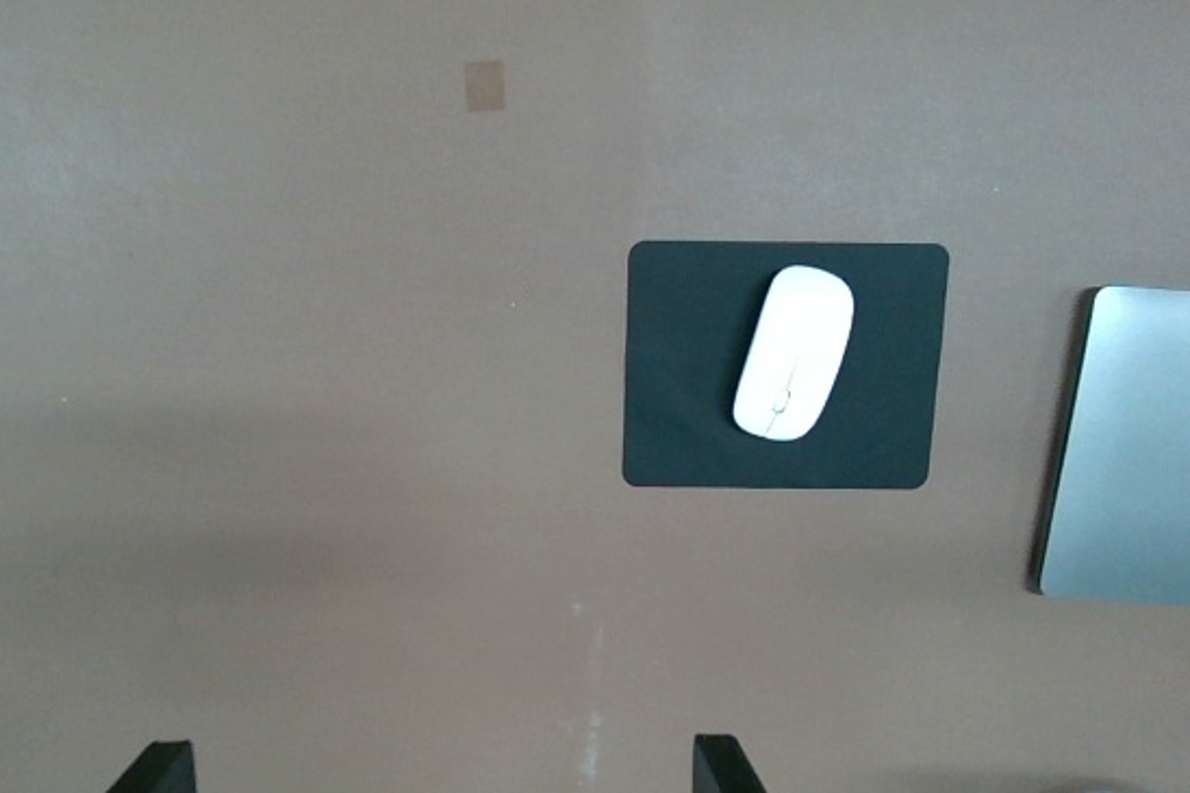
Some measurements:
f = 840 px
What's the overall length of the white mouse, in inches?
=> close to 4.4 inches
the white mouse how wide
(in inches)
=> It's about 2.3 inches across.
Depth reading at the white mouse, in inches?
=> Roughly 20.8 inches.
